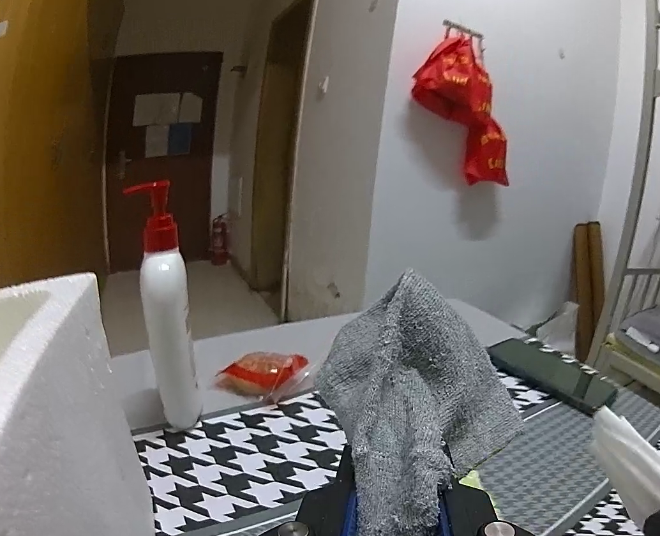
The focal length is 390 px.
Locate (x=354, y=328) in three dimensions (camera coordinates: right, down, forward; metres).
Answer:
(0.008, 0.019, 0.123)

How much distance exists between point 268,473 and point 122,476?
4.77 inches

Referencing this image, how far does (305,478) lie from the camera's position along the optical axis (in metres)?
0.253

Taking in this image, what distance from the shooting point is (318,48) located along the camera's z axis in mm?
1772

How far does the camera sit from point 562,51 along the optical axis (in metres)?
1.535

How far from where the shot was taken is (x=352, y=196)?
1508 millimetres

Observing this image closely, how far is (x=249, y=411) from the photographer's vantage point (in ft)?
1.082

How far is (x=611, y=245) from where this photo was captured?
195.3 cm

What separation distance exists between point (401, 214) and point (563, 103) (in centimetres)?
114.2

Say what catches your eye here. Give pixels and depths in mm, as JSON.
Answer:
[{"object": "grey knitted cloth", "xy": [413, 383], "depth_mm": 109}, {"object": "red snack packet", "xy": [263, 371], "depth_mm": 356}, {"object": "white pump bottle", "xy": [168, 319], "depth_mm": 276}]

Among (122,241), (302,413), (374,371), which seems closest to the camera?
(374,371)

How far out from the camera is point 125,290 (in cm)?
292.7

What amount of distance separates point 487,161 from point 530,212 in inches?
19.26

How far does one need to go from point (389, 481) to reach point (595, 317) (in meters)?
2.446

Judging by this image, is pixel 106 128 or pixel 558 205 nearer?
pixel 558 205

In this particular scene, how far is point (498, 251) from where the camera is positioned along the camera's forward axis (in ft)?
5.585

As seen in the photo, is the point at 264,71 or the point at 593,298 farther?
the point at 264,71

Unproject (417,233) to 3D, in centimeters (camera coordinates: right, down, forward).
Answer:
(33.1, -13.6, 148.6)
